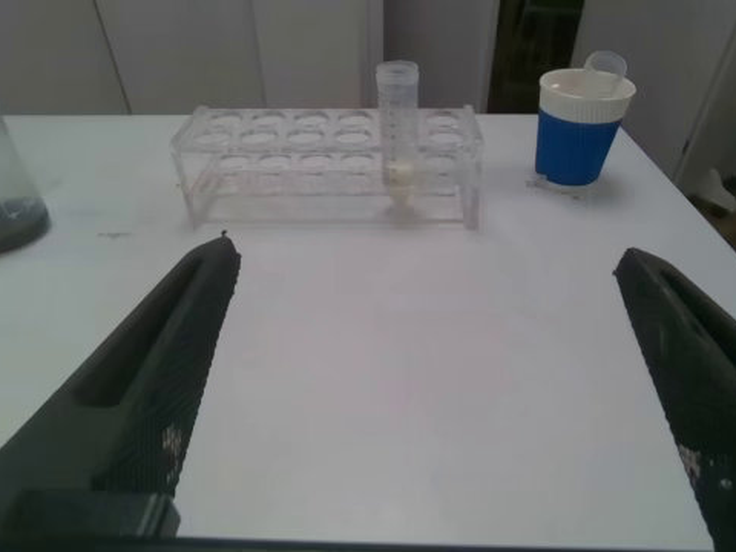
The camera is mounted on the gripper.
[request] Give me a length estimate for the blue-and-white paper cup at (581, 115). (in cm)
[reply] 10.0 centimetres
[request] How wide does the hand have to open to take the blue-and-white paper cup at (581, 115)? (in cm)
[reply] 6.3 centimetres
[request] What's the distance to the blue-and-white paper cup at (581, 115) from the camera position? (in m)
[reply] 0.405 metres
